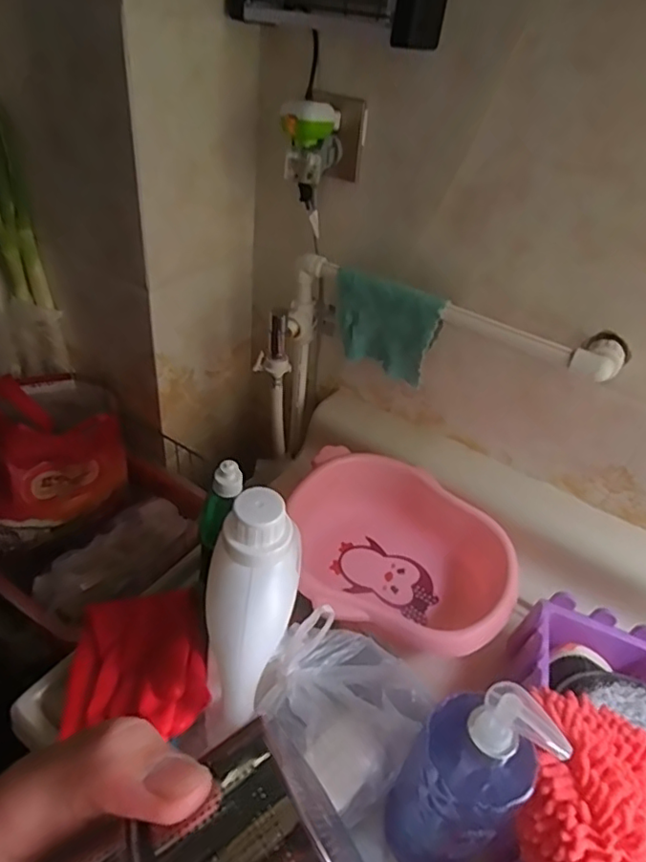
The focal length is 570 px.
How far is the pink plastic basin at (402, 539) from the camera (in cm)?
72.7
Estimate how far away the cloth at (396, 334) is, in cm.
74.2
